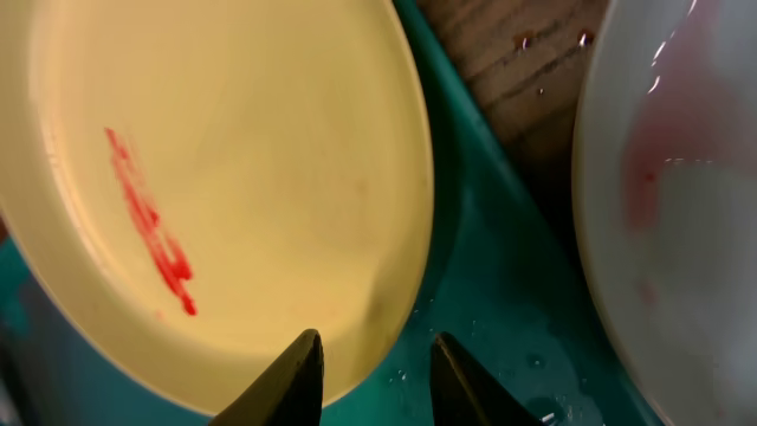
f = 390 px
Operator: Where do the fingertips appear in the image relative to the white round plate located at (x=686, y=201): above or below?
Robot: below
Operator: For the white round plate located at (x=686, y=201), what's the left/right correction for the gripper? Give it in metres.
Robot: 0.073 metres right
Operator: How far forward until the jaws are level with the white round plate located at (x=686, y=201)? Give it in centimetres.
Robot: 1.1 centimetres
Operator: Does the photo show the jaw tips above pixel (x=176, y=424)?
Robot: yes
